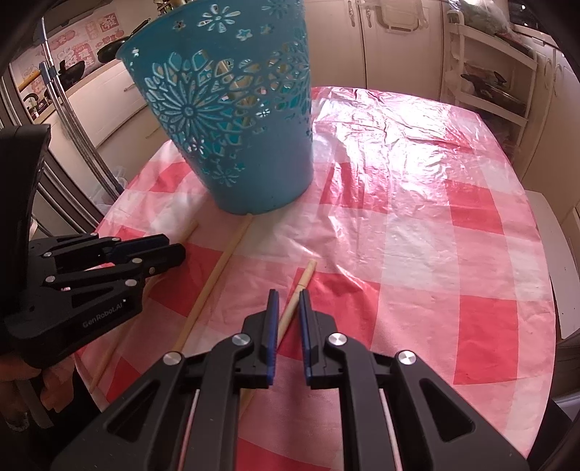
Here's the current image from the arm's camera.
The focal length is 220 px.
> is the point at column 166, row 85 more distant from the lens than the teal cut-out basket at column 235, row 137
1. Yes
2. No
2.
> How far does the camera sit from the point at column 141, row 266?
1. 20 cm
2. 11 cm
2.
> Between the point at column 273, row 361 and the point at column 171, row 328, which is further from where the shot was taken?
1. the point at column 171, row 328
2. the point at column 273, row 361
1.
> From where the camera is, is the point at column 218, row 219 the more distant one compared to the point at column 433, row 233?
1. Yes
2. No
1.
